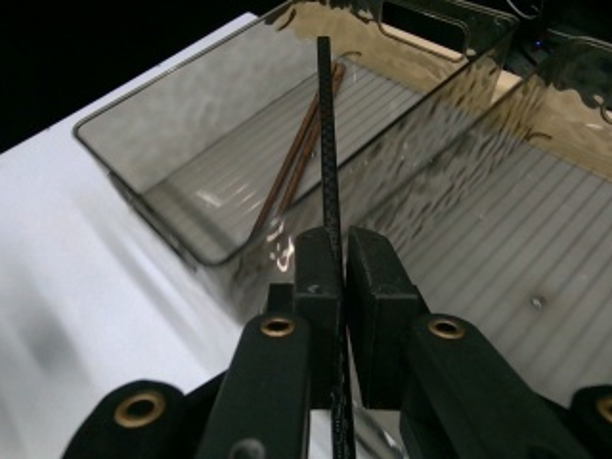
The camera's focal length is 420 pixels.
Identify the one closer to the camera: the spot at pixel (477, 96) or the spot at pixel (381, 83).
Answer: the spot at pixel (477, 96)
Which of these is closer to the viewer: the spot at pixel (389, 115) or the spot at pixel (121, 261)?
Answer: the spot at pixel (121, 261)
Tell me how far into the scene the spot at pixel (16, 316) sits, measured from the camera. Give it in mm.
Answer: 269 mm
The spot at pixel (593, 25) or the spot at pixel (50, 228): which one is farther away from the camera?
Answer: the spot at pixel (593, 25)
